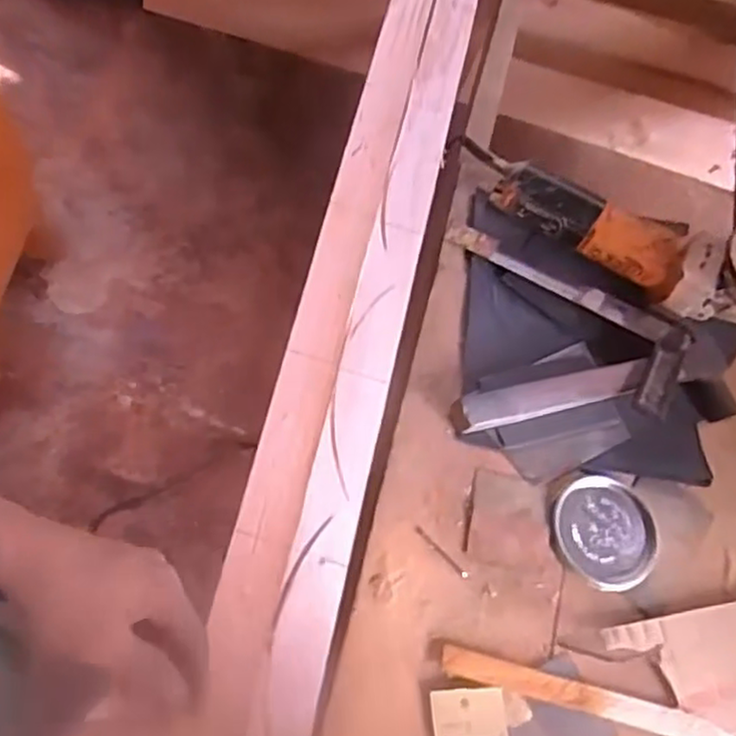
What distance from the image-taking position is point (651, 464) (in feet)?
2.236

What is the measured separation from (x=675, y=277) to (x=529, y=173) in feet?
0.555

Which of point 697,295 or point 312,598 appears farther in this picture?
point 697,295

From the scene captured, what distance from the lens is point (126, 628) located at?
1.216 ft

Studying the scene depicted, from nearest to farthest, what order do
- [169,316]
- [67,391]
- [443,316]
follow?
1. [443,316]
2. [67,391]
3. [169,316]

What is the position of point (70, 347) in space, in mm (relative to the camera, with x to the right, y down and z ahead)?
(-649, -45, 1424)

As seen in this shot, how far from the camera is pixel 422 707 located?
565 millimetres

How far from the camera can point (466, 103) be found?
76.4 cm

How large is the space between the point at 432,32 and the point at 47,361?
1.073 meters

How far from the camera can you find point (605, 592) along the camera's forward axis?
0.634 meters

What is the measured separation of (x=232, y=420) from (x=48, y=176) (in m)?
0.784

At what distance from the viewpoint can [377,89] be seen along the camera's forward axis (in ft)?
2.344

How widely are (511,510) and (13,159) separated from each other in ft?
4.300

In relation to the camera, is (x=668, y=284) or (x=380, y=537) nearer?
(x=380, y=537)

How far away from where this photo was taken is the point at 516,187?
716 mm

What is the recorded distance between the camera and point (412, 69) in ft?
2.410

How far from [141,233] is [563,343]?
115.4 centimetres

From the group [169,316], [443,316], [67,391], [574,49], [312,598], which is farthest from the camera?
[574,49]

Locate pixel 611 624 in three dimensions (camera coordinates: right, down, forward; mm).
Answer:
(199, 215, 624)

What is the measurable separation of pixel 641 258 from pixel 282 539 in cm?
44.6

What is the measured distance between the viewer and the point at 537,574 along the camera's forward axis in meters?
0.628

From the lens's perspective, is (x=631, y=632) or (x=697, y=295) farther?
(x=697, y=295)

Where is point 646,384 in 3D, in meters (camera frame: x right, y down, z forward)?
(0.256, 0.014, 0.690)
